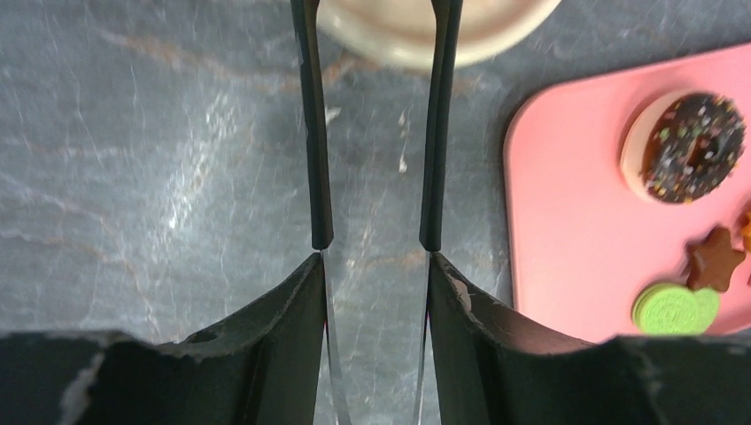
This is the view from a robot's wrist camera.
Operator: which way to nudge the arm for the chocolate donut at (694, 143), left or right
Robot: Right.
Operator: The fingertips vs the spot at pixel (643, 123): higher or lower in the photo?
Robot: Lower.
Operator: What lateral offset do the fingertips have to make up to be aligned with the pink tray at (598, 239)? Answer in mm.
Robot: 148 millimetres right.
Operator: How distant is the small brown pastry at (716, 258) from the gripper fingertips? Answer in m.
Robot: ~0.276 metres.
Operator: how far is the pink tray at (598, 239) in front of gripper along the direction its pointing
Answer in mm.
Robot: ~67 millimetres.
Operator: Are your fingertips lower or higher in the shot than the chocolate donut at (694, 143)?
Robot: Lower.
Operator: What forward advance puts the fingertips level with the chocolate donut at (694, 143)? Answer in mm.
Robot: ~90 millimetres.
